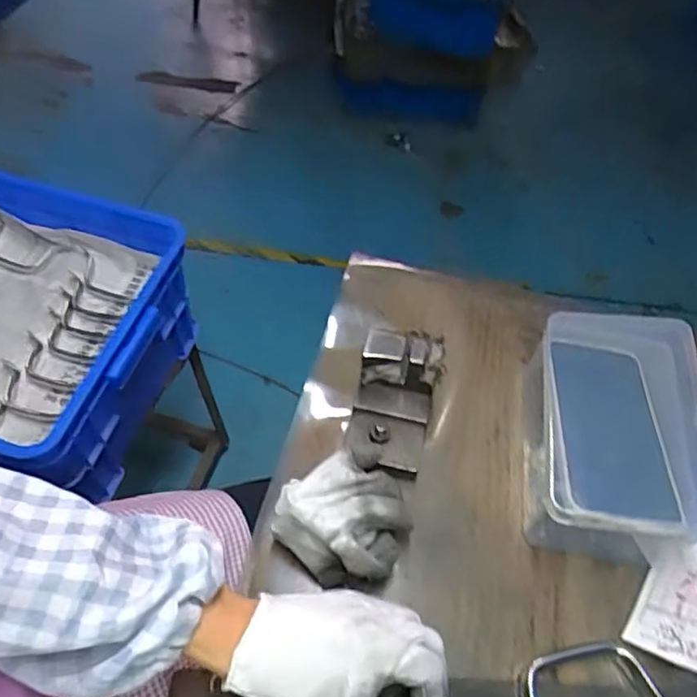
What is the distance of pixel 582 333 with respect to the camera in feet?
1.704

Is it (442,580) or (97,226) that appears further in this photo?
(97,226)

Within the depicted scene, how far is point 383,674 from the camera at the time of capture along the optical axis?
331mm

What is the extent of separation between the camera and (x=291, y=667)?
1.061 ft

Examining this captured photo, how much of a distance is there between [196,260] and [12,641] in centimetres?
146.6

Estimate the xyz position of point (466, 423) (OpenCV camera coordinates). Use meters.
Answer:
(0.103, 0.066, 0.528)

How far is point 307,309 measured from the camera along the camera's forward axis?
1715 millimetres

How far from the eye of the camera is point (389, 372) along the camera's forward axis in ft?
1.579

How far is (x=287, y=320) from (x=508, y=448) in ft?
4.162

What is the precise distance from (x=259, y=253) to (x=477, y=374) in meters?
1.261

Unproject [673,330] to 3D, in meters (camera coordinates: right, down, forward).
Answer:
(0.269, -0.015, 0.499)

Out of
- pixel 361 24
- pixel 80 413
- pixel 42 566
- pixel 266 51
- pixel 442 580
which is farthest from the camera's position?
pixel 266 51

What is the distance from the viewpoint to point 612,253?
7.072ft

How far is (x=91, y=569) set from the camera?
31.7cm

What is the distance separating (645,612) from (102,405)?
1.837ft

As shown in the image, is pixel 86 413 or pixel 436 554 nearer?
pixel 436 554

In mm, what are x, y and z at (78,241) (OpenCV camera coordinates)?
(-374, -148, 837)

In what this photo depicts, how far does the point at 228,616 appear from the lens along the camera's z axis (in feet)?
1.113

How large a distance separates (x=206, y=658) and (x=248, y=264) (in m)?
1.457

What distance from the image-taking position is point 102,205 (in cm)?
78.2

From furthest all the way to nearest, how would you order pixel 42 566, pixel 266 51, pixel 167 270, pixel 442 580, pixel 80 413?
pixel 266 51
pixel 167 270
pixel 80 413
pixel 442 580
pixel 42 566

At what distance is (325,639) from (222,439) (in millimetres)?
1025

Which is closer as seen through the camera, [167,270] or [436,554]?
[436,554]
